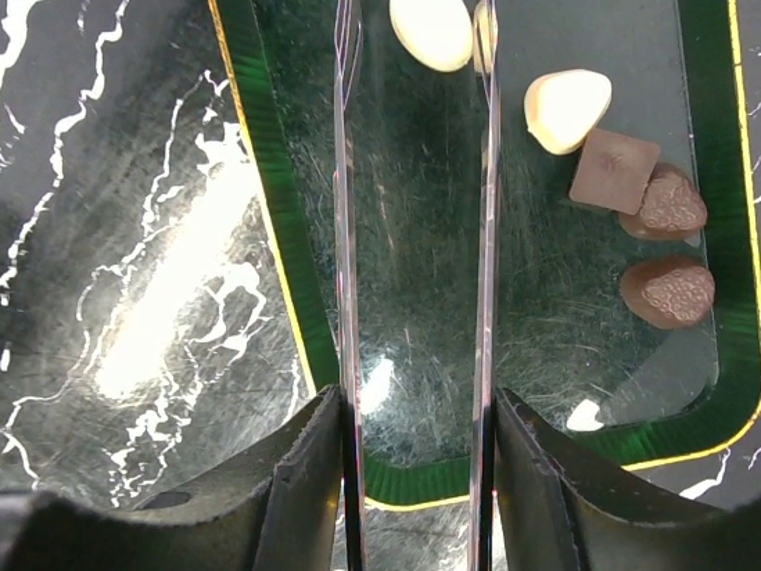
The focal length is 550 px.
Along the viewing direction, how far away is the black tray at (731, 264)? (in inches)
~8.5 in
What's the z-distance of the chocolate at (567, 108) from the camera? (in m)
~0.202 m
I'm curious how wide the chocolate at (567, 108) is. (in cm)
~2.9 cm
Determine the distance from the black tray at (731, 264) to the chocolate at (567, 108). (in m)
~0.091 m
